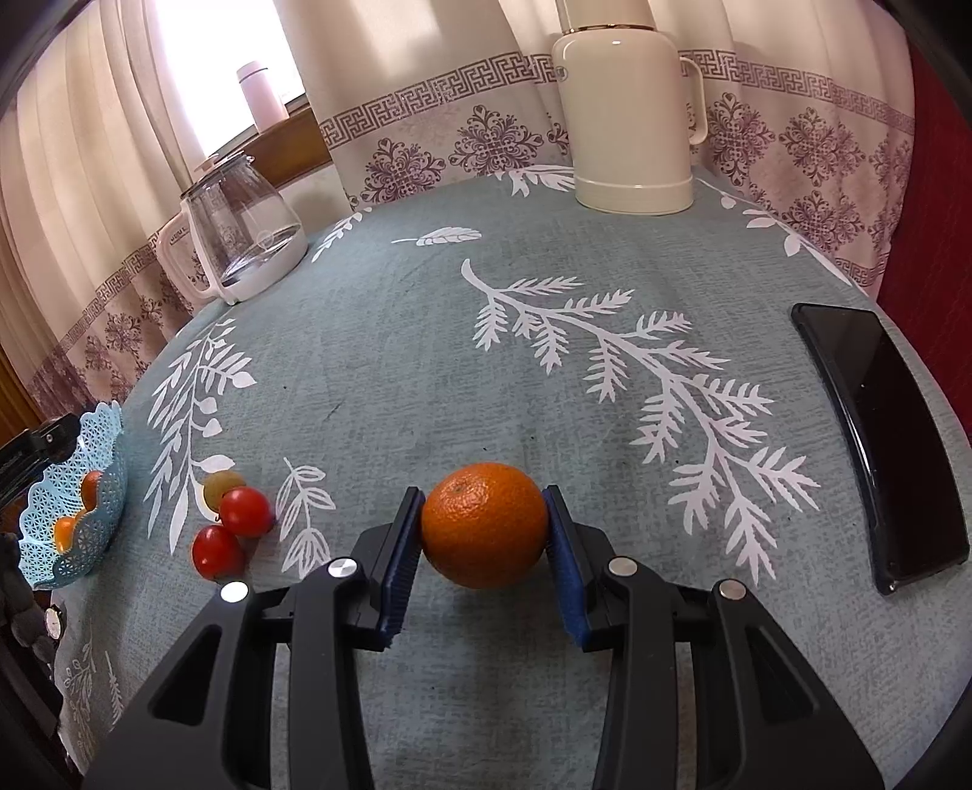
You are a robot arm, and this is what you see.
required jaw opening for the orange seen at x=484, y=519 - 35 millimeters
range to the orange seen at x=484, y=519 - 95 millimeters
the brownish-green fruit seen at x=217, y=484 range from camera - 161 millimeters
